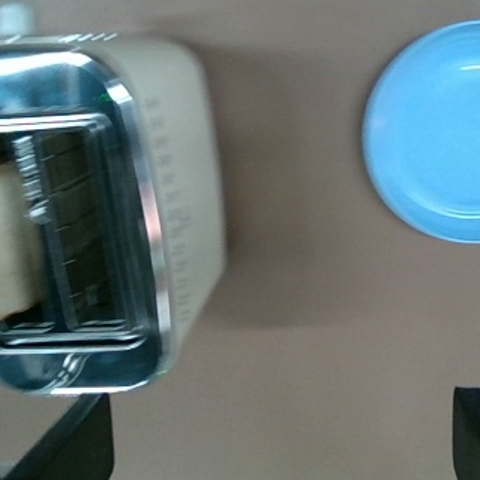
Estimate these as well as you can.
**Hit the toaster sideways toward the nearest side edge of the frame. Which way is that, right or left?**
left

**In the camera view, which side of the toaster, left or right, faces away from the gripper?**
left

